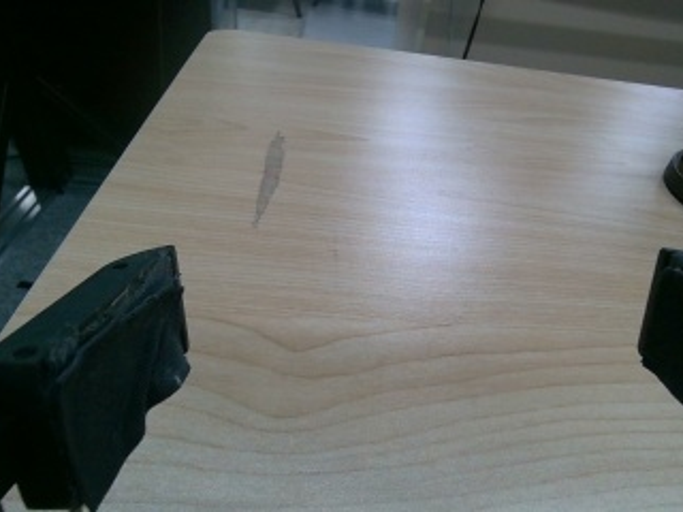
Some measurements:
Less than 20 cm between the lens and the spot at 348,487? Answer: yes
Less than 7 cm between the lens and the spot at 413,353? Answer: no
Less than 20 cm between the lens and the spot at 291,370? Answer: yes
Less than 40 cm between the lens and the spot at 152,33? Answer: no
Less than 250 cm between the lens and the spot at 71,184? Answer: yes
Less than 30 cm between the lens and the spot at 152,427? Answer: yes
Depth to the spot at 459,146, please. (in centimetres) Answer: 29.1
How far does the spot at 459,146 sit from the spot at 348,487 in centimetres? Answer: 22.6
